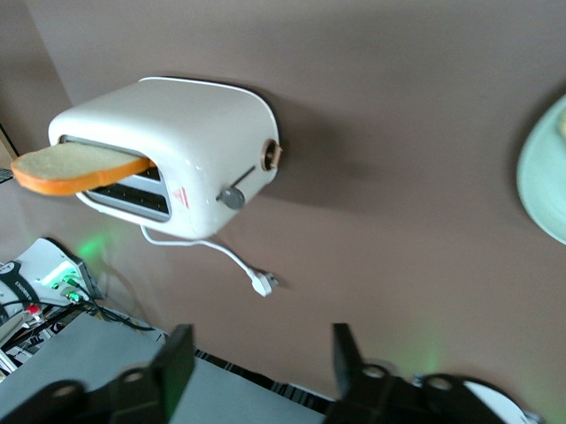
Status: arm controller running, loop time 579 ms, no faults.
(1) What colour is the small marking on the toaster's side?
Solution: Red
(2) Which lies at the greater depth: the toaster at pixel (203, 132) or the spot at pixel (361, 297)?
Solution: the spot at pixel (361, 297)
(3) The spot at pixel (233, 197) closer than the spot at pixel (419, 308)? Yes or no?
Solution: yes
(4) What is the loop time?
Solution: The loop time is 579 ms.
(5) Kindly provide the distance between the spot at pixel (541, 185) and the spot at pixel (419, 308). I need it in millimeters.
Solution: 248 millimetres
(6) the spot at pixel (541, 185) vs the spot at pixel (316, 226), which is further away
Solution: the spot at pixel (316, 226)
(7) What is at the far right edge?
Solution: A pale green round dish
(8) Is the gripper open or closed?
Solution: Open
